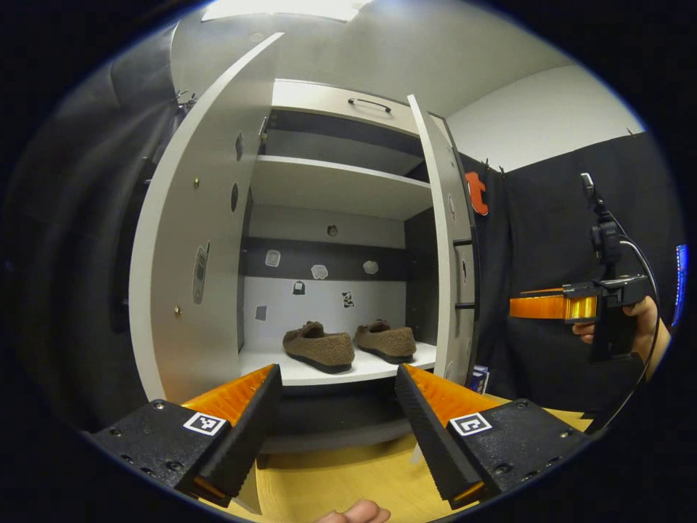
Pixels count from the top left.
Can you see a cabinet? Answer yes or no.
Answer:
yes
